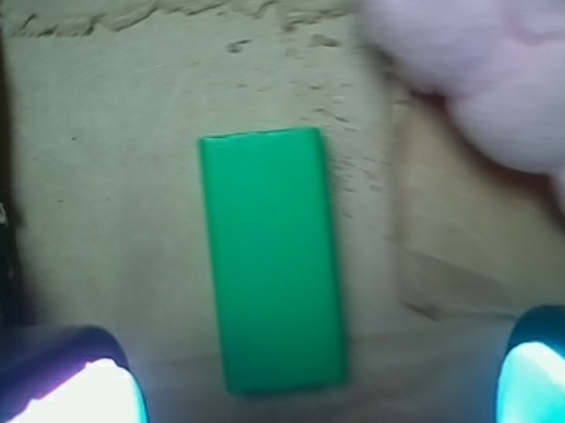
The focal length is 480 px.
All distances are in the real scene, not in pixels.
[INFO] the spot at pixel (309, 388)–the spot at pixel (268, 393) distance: 1.1 centimeters
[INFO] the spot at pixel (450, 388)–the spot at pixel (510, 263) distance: 3.7 centimeters
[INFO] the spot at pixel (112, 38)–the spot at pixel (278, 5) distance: 4.7 centimeters
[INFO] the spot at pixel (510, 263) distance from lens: 12.6 centimeters
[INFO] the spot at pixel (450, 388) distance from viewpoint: 12.6 centimeters
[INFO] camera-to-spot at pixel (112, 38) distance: 13.2 centimeters
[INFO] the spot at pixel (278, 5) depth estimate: 12.9 centimeters
